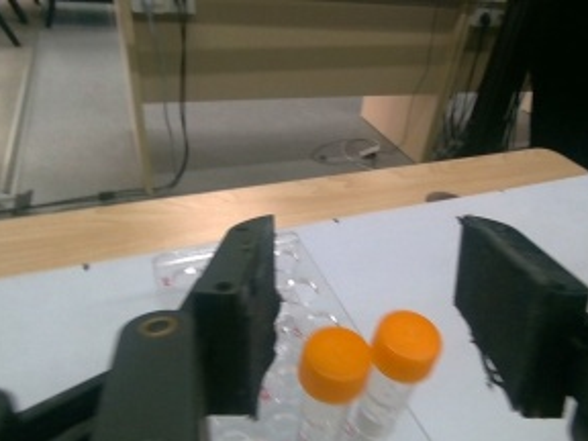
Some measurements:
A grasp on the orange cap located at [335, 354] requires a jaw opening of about 1.9 cm.
